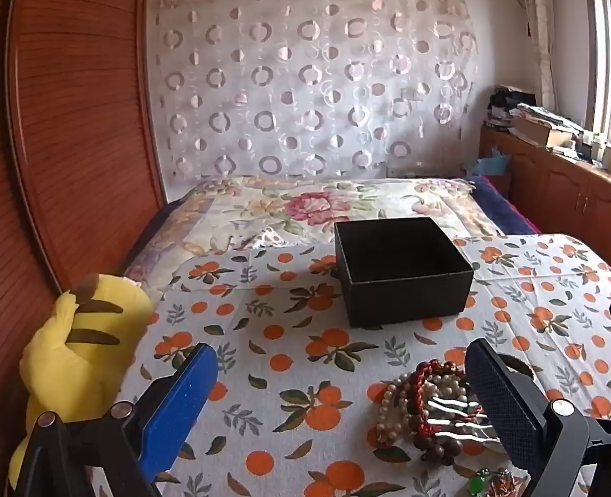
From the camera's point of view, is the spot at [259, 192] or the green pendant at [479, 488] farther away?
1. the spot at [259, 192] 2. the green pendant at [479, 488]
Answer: 1
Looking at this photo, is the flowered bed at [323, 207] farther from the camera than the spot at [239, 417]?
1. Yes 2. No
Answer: 1
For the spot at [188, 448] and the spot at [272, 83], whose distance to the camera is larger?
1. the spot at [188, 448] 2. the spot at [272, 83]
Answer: 2
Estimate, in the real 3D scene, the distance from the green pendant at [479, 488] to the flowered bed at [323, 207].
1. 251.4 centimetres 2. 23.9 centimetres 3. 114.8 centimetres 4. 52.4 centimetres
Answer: 3
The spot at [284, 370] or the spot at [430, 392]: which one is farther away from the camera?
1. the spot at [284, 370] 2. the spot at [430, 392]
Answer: 1
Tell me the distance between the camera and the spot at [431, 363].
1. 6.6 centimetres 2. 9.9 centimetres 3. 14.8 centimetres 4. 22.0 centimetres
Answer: 4
